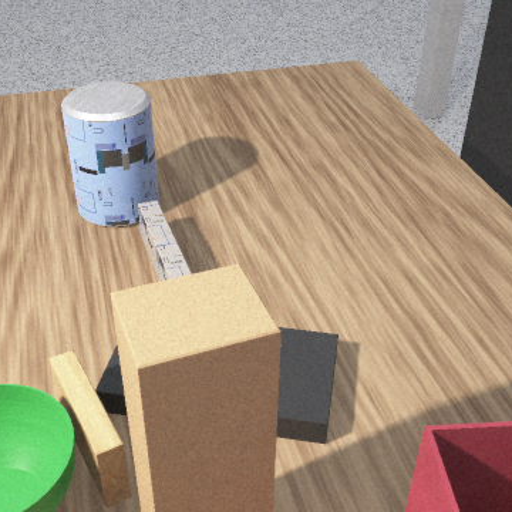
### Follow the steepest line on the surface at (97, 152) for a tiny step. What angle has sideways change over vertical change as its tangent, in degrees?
0

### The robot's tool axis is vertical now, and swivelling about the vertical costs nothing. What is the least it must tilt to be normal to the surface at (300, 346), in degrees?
0

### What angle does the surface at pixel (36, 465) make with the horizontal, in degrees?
41

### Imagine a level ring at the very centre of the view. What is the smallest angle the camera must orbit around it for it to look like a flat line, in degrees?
37

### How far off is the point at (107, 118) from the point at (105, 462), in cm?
29.1

